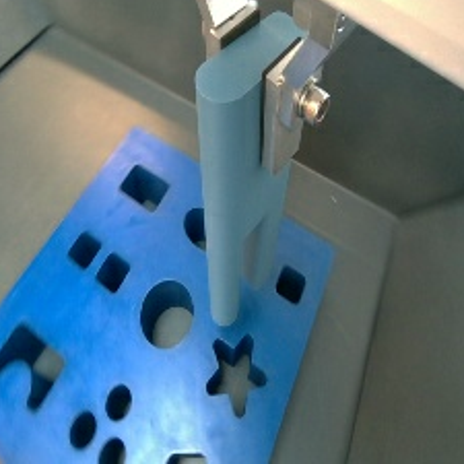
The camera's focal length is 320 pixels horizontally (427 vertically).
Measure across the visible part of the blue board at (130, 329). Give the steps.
Physical size ≈ 22.9 cm
Edges: (29, 267), (278, 421)
Size in pixels = √((278 − 29)² + (421 − 267)²) = 293 px
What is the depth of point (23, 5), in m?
0.463
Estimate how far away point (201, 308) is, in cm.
26.8
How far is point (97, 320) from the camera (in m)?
0.260
